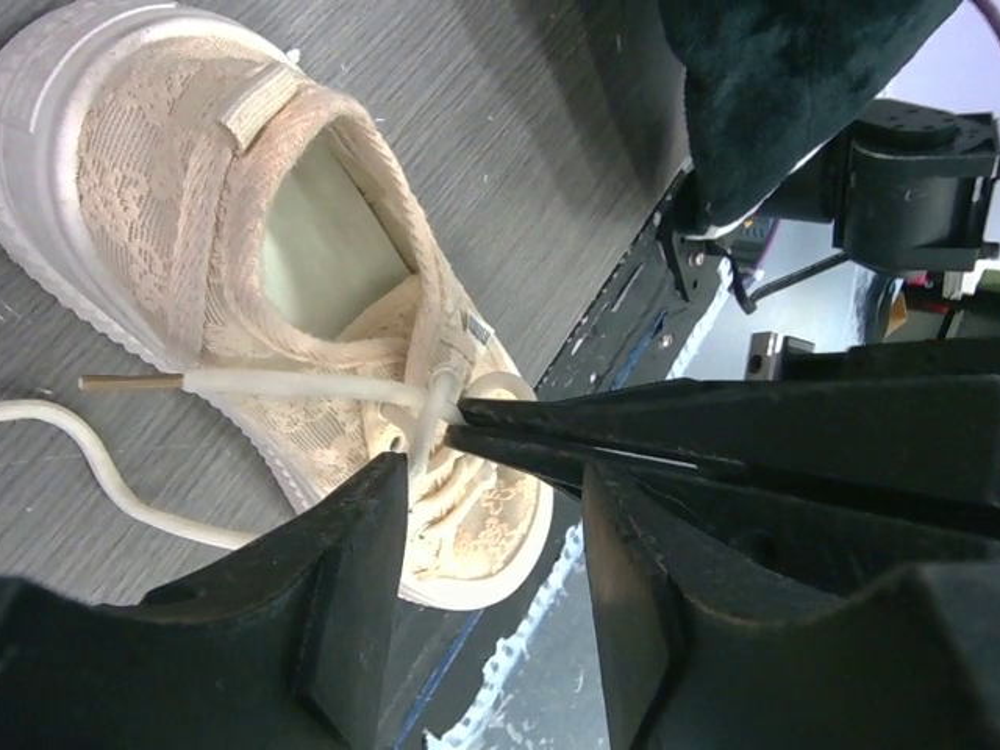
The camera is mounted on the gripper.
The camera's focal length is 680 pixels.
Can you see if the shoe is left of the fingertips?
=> yes
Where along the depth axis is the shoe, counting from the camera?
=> approximately 120 millimetres
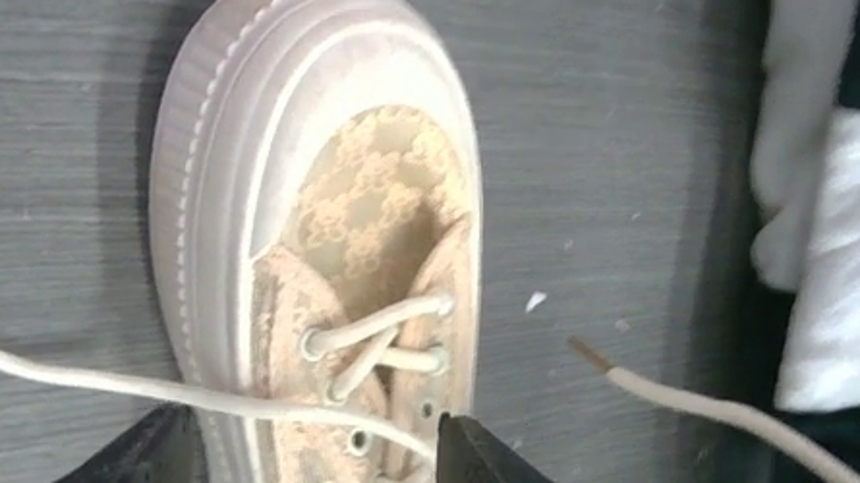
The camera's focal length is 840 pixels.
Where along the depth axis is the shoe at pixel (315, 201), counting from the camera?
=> approximately 216 millimetres
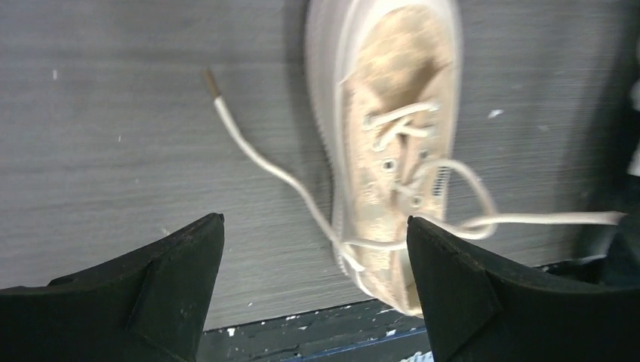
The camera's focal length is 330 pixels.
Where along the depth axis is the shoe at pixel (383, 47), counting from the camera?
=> approximately 185 millimetres
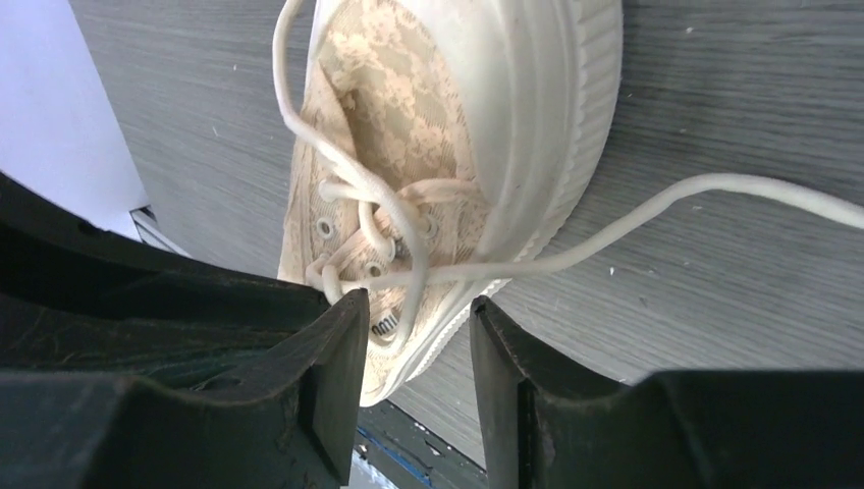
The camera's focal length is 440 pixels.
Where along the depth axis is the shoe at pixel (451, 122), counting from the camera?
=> approximately 113 millimetres
